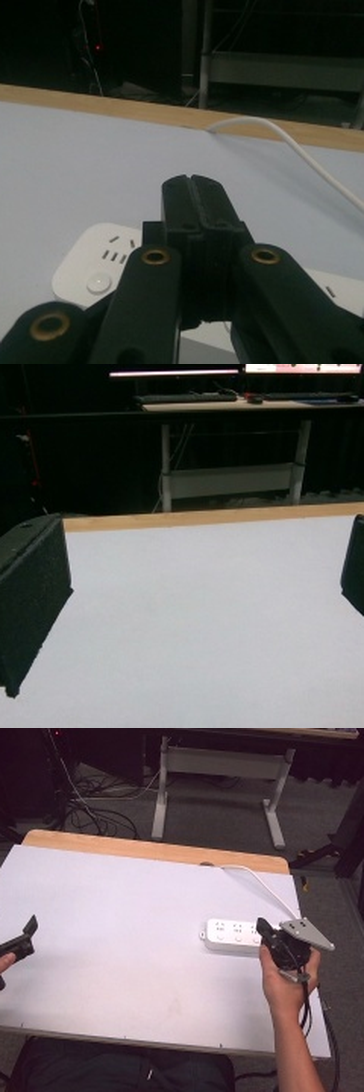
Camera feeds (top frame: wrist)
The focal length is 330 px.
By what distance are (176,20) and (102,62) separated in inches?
21.98

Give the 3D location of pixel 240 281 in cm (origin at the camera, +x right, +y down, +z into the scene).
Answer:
(1.2, 2.1, 7.2)

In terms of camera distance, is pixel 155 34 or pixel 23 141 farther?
pixel 155 34

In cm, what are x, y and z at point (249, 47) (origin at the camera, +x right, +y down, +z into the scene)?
(41.2, -82.8, 207.0)

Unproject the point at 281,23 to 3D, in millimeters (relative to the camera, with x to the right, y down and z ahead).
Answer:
(571, -918, 1956)

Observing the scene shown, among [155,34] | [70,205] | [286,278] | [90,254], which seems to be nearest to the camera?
[286,278]

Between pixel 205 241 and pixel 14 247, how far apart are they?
232 mm

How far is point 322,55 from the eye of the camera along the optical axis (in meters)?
2.00

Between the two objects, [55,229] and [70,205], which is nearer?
[55,229]

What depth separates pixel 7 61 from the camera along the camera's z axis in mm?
1425

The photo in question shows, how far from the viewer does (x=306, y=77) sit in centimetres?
172.3

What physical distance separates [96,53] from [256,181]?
199.7 centimetres

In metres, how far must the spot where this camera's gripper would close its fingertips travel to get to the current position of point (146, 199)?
0.20

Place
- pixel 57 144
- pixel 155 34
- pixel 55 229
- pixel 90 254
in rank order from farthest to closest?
pixel 155 34 → pixel 57 144 → pixel 55 229 → pixel 90 254

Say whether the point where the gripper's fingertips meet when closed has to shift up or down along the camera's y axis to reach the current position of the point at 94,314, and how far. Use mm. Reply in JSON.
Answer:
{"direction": "down", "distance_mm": 20}

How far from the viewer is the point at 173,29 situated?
6.416 feet

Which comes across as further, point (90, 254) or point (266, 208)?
point (266, 208)

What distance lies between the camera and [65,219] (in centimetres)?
28.6

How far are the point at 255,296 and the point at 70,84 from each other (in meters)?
1.78

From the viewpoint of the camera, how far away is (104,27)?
2059 mm

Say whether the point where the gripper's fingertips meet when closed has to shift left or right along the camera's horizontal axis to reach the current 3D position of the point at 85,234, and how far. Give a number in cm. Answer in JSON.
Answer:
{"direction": "left", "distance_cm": 6.8}

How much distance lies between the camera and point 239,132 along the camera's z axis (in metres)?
0.42

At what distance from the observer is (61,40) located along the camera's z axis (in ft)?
4.92

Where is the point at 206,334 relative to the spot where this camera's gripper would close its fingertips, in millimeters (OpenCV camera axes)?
(14, 75, 66)

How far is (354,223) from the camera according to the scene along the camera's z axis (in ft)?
0.99

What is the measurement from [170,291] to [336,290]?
17.7 cm

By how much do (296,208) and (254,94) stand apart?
79.95 inches
